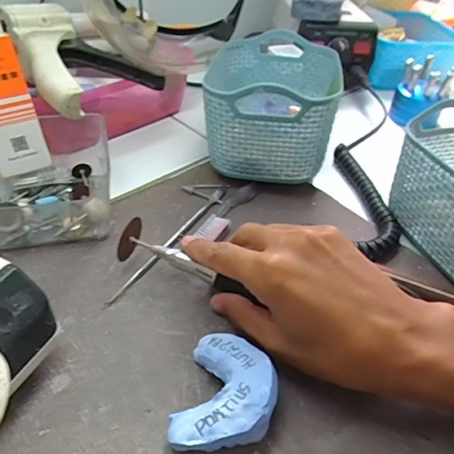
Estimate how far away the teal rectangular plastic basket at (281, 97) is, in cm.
44.2
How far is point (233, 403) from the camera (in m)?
0.233
